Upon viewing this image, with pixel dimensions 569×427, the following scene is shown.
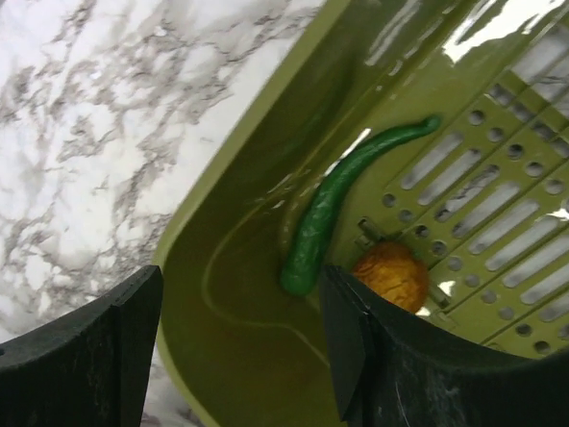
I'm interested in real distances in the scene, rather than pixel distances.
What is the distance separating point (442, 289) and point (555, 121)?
0.129 m

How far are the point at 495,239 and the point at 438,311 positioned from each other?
64 mm

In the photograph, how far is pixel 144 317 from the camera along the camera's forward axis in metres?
0.120

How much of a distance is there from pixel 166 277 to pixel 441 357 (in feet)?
0.541

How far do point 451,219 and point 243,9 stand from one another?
22.6 centimetres

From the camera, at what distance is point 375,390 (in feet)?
0.281

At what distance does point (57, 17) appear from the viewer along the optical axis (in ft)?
1.315

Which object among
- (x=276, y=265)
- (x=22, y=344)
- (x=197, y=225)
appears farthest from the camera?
(x=276, y=265)

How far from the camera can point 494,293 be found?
0.295m

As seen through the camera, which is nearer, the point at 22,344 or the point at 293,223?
the point at 22,344

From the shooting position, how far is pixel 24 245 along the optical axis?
501mm

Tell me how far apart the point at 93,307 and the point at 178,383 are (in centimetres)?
13.4

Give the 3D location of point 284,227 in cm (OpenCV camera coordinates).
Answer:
(-0.1, 1.1, 32.2)

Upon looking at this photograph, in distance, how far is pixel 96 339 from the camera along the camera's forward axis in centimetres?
8.5

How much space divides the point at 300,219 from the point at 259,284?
57 millimetres

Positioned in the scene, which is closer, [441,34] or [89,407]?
[89,407]

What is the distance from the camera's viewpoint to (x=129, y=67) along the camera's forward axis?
38.4 cm

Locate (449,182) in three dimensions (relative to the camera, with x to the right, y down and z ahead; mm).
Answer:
(111, -21, 288)

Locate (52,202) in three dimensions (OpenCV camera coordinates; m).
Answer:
(-0.268, -0.013, 0.464)

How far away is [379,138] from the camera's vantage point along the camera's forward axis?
28.4cm

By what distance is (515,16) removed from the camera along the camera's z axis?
252 millimetres

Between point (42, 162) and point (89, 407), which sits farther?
point (42, 162)

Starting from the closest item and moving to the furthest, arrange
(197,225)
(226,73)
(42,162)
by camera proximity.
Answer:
(197,225), (226,73), (42,162)
